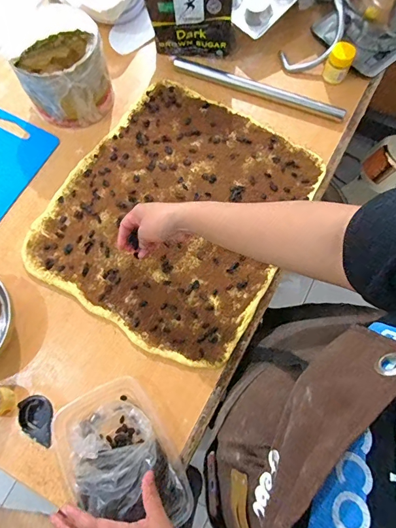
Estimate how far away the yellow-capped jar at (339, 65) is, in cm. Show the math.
Endpoints: (348, 42), (328, 83)
True size ≈ 8.8 cm
Size in the image = √((348 − 328)² + (83 − 42)²) = 46 px
Focal length ≈ 380 px
Distance from the camera = focal length × true size ÷ size in the image = 380 × 8.8 ÷ 46 = 72.7 cm
